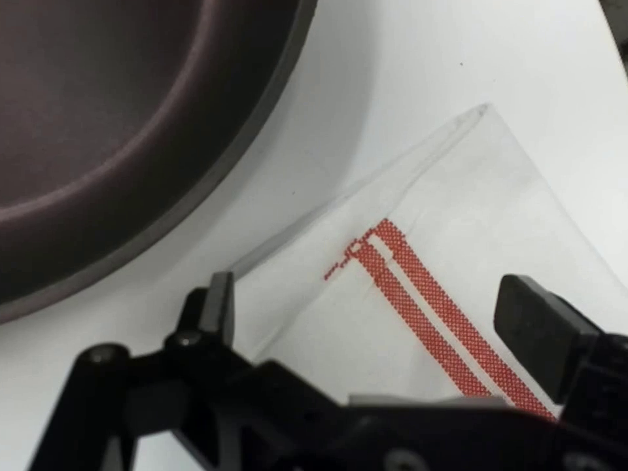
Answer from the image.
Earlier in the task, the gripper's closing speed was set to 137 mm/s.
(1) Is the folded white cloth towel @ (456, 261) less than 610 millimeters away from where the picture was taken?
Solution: Yes
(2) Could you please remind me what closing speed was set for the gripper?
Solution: 137 mm/s
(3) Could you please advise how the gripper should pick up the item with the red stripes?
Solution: Gently pinch a raised fold or edge and lift it slowly.
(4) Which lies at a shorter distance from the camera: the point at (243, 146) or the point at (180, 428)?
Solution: The point at (180, 428)
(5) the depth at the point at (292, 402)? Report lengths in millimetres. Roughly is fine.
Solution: 87 millimeters
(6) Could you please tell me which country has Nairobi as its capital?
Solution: Kenya
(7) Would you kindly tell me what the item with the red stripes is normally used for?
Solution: Drying or wiping things
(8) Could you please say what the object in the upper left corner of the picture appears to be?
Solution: A dark pan or bowl
